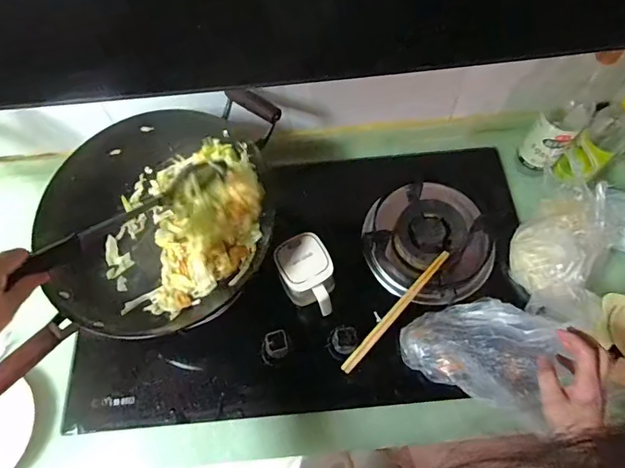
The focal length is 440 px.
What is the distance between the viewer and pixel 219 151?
2.275 feet

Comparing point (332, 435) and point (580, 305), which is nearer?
point (580, 305)

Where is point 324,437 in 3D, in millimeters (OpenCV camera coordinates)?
(19, 318, 698)

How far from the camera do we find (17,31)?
58.2 cm

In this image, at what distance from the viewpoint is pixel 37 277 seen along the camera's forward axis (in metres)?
0.41

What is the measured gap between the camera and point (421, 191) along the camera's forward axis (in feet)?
2.46

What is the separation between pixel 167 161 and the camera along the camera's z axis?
733 millimetres

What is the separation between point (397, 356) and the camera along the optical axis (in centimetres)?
67.9

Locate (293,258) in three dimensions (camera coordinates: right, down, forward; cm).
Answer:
(-2.7, 3.6, 64.5)

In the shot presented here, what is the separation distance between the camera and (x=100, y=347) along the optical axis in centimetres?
71.2

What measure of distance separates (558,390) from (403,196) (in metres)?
0.39

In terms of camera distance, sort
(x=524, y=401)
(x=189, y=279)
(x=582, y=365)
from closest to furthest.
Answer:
1. (x=582, y=365)
2. (x=524, y=401)
3. (x=189, y=279)

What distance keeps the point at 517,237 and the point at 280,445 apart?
50.6 cm

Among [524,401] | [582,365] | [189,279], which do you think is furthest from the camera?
[189,279]

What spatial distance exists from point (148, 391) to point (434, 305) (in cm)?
47.0

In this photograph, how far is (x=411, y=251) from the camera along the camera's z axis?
0.73 meters

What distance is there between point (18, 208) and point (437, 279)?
0.83 metres

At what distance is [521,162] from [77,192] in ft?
2.50

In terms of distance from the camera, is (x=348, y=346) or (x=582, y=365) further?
(x=348, y=346)

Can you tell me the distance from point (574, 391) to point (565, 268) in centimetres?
25.1

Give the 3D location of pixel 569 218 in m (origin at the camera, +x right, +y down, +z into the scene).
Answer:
(0.398, -0.025, 0.665)

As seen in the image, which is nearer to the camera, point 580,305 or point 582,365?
point 582,365

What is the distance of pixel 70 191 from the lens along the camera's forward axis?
67.5 centimetres
